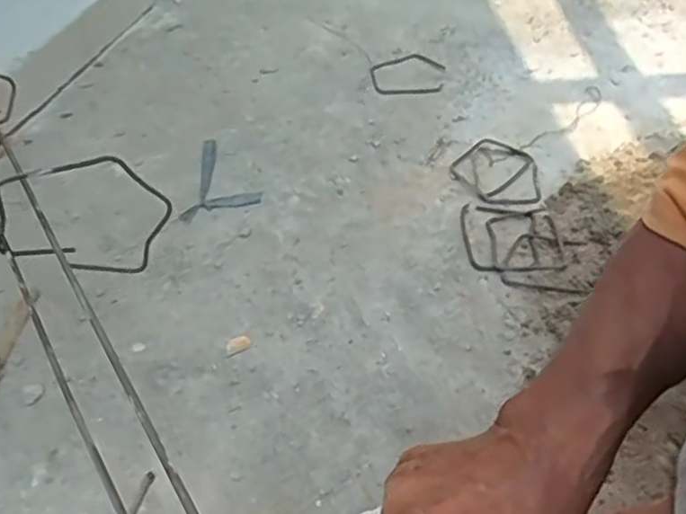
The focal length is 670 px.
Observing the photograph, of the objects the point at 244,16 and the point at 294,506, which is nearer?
the point at 294,506

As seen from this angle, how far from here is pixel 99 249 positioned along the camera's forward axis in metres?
0.748

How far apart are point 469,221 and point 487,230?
2.4 cm

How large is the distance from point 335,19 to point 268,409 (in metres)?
0.789

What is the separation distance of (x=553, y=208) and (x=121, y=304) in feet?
1.654

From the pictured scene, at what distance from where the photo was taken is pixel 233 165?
858 mm

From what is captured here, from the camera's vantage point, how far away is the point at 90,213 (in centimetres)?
78.0

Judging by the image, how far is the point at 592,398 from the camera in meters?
0.314

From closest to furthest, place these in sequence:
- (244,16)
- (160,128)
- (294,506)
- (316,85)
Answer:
(294,506) < (160,128) < (316,85) < (244,16)

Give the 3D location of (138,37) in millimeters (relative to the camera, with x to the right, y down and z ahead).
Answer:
(-346, -371, 1111)

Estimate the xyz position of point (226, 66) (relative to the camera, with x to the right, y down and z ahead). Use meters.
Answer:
(-0.186, -0.303, 1.055)

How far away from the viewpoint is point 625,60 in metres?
1.081

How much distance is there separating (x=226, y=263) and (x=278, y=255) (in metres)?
0.059

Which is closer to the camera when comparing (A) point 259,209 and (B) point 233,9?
(A) point 259,209

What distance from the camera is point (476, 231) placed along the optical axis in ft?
2.539

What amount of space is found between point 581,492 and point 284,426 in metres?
0.336

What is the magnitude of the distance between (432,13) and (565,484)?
41.69 inches

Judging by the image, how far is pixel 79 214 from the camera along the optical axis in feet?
2.555

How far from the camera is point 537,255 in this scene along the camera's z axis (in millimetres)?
748

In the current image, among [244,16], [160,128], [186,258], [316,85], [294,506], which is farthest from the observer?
[244,16]

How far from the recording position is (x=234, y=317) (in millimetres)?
683

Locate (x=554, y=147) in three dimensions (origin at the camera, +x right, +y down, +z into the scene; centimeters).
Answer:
(28.2, -14.6, 89.9)

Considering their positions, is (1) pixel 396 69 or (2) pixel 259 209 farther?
(1) pixel 396 69
